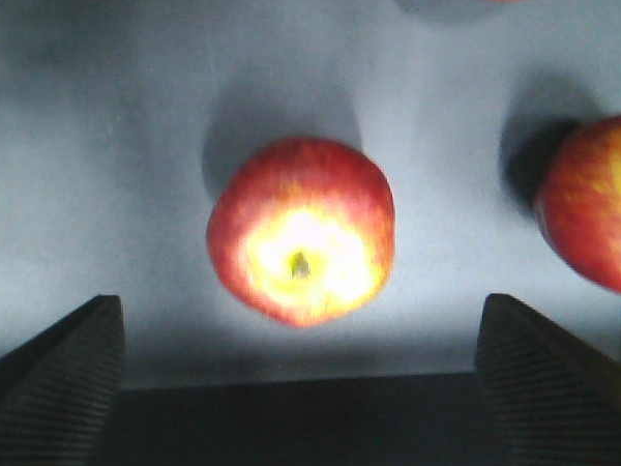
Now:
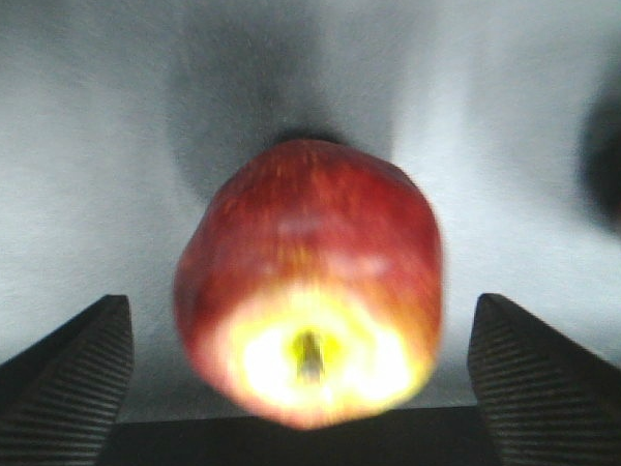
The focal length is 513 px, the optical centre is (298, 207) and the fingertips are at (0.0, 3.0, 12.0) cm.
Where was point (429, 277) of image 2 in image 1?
[379, 210]
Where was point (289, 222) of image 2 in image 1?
[287, 170]
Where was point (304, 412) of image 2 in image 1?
[298, 310]
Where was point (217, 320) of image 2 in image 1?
[240, 238]
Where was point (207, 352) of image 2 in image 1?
[233, 261]
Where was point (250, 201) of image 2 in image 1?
[262, 162]
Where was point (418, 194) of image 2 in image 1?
[372, 163]
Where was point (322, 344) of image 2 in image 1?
[309, 261]
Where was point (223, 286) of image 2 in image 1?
[244, 214]
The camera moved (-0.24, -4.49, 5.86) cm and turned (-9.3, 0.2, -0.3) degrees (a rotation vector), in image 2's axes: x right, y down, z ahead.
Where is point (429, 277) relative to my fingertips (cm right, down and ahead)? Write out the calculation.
Same point in image 1: (379, 210)
Lens distortion: small
Corrected for the turn = (379, 210) rotated by (9.3, -0.2, 0.3) degrees = (378, 127)
Disparity in y = 127 − 277 = -150 px
Pixels from centre = 127 − 207 = -80 px
Depth = (focal length × move down − pixels from centre × move ahead) ÷ disparity = (513 × (-4.49) − (-80) × 5.86) ÷ (-150) = (-2303.37 − (-468.8)) ÷ (-150) = -1834.57 ÷ (-150) = 12.2 cm
Right of the camera = (x − centre x) × depth ÷ focal length = (429 − 298) × 12.2 ÷ 513 = 3.1 cm
Down from the camera = (y − centre y) × depth ÷ focal length = (277 − 207) × 12.2 ÷ 513 = 1.7 cm
Offset = (right, down, depth) − fingertips = (3.1, 1.7, 12.2) − (0.0, 3.0, 12.0) = (3.1, -1.3, 0.2) cm
Is that point where the fingertips would close? maybe
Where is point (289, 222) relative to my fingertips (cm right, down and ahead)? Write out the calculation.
Same point in image 1: (287, 170)
Lens distortion: small
Corrected for the turn = (287, 170) rotated by (9.3, -0.2, 0.3) degrees = (285, 84)
Disparity in y = 84 − 222 = -138 px
Pixels from centre = 84 − 207 = -123 px
Depth = (focal length × move down − pixels from centre × move ahead) ÷ disparity = (513 × (-4.49) − (-123) × 5.86) ÷ (-138) = (-2303.37 − (-720.78)) ÷ (-138) = -1582.59 ÷ (-138) = 11.5 cm
Right of the camera = (x − centre x) × depth ÷ focal length = (289 − 298) × 11.5 ÷ 513 = -0.2 cm
Down from the camera = (y − centre y) × depth ÷ focal length = (222 − 207) × 11.5 ÷ 513 = 0.3 cm
Offset = (right, down, depth) − fingertips = (-0.2, 0.3, 11.5) − (0.0, 3.0, 12.0) = (-0.2, -2.7, -0.5) cm
Is that point where the fingertips would close? no
